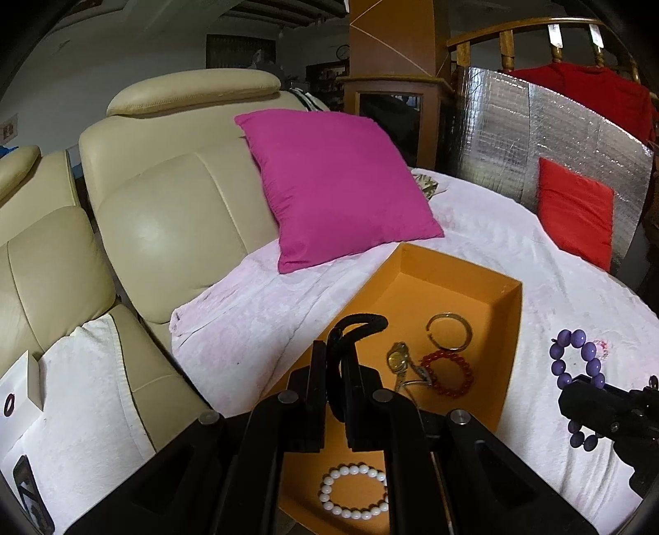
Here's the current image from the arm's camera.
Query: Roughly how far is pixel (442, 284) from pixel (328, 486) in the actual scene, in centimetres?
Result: 32.3
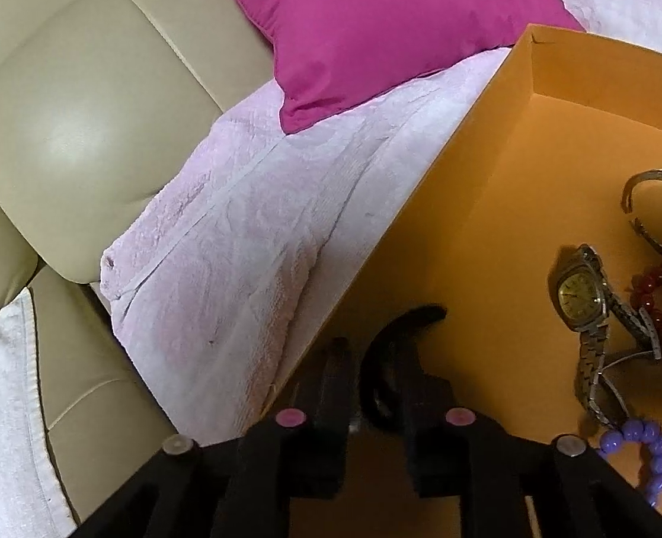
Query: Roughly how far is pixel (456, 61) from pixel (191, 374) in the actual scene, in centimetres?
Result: 33.7
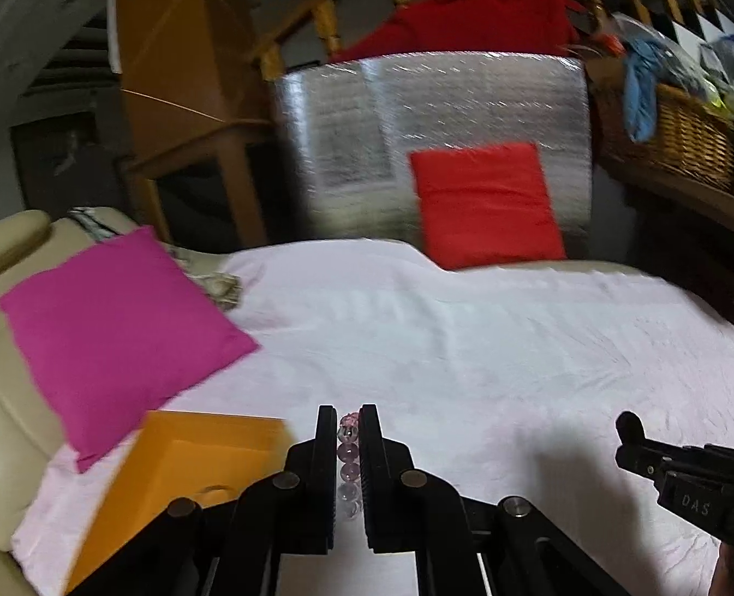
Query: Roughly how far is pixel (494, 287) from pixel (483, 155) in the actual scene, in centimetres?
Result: 49.6
